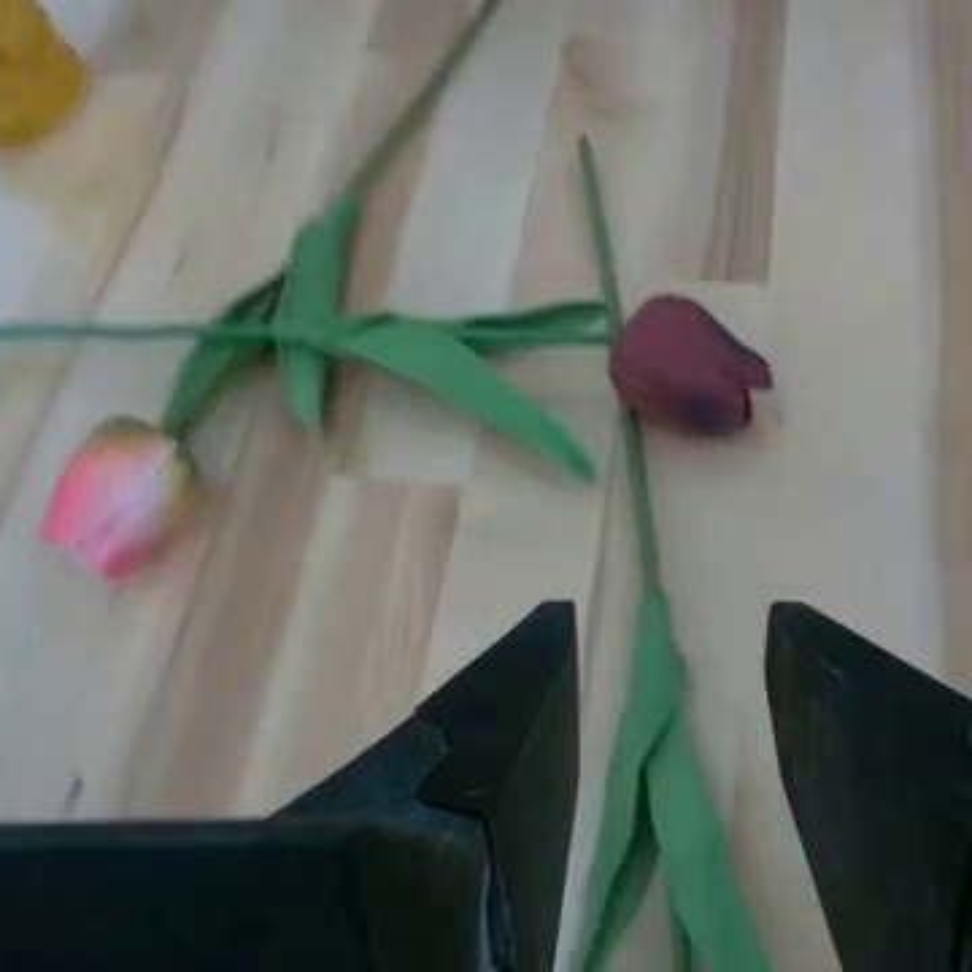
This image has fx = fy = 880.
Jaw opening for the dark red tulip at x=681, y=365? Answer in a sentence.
In reality, the dark red tulip at x=681, y=365 is 1.8 inches wide.
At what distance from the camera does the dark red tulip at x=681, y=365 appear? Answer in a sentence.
As far as I can tell, the dark red tulip at x=681, y=365 is 9.7 inches from the camera.
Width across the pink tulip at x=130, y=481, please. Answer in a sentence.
The pink tulip at x=130, y=481 measures 1.4 inches across.
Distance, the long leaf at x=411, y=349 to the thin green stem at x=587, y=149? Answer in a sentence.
The straight-line distance between the long leaf at x=411, y=349 and the thin green stem at x=587, y=149 is 4.3 inches.
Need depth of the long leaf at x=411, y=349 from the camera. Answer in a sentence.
Looking through the camera, the long leaf at x=411, y=349 is about 10.8 inches away.
